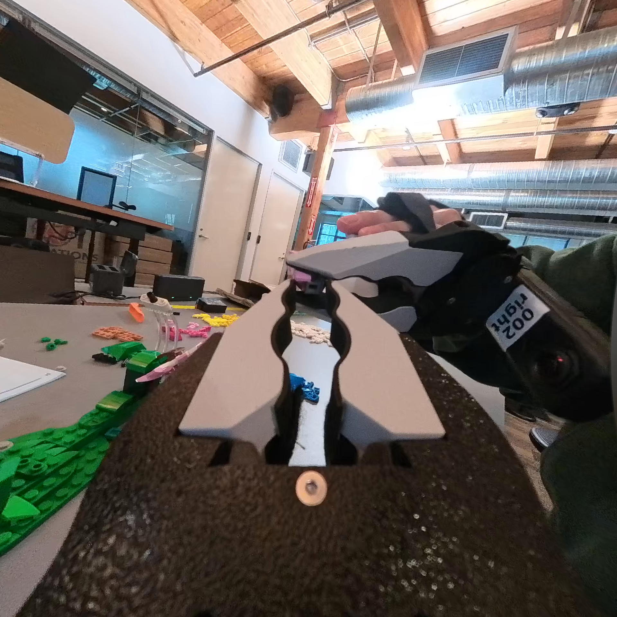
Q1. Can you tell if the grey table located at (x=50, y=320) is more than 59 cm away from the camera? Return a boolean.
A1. false

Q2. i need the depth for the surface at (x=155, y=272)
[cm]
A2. roughly 381.8 cm

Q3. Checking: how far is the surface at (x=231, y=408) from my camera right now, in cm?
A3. roughly 6.8 cm

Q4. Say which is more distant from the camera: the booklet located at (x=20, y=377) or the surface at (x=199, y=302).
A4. the surface at (x=199, y=302)

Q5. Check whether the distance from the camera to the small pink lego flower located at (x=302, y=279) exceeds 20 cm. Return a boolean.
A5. false

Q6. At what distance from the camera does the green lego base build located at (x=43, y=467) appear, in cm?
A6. roughly 13.8 cm

